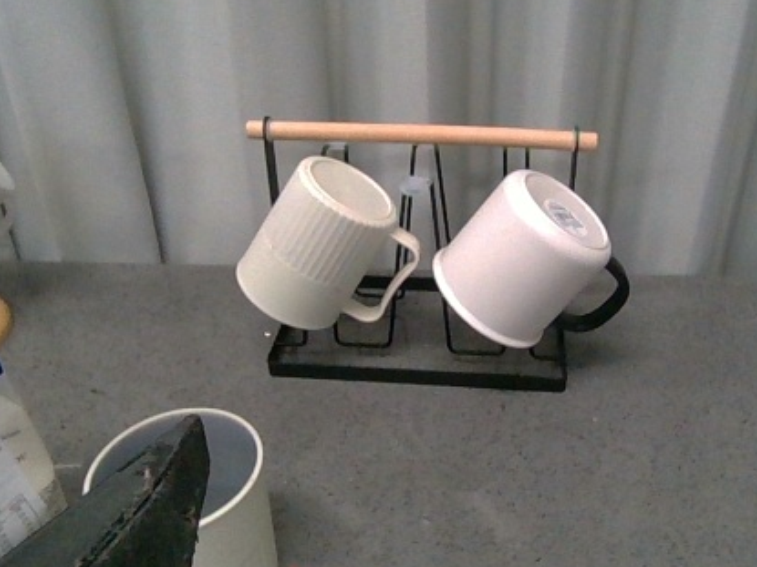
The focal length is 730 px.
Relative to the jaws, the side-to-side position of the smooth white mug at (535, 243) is 0.053 m right.
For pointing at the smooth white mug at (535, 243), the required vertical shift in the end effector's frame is down.
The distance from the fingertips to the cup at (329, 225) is 0.373 m.
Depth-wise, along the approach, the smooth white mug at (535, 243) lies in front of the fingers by 0.319 m.
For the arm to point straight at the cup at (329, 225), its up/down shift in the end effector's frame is 0.137 m down.
